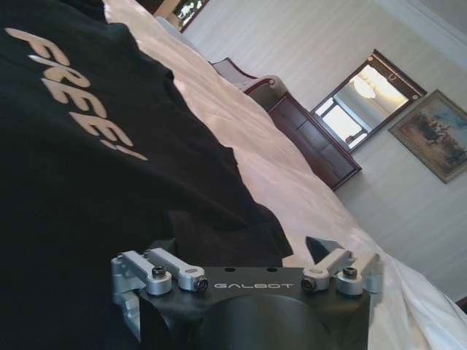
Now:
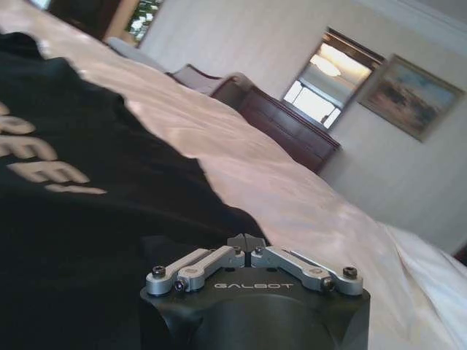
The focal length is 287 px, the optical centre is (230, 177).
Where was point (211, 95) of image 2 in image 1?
[245, 92]
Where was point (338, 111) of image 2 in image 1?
[364, 134]
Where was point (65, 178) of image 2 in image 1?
[114, 137]
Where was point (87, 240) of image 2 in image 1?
[129, 200]
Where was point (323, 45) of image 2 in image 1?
[366, 67]
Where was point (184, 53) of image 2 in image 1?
[226, 47]
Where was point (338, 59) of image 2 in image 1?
[378, 83]
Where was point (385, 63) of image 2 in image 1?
[425, 96]
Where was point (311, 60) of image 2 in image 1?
[351, 80]
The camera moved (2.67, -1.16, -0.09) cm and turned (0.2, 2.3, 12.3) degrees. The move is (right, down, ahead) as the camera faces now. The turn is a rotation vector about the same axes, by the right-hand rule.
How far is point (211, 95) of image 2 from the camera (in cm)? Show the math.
In image 1: (245, 92)
Lens distortion: small
Without the rotation = (245, 92) rotated by (-0.2, -2.3, -12.3) degrees = (215, 93)
Disparity in x = 215 − 211 = 4 px, too small to triangulate
Depth by eye ≈ 297.6 cm
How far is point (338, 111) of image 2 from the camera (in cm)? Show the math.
In image 1: (364, 134)
Lens distortion: small
Without the rotation = (364, 134) rotated by (-0.2, -2.3, -12.3) degrees = (338, 110)
Disparity in y = 110 − 111 = -1 px, too small to triangulate
Depth by eye ≈ 314.3 cm
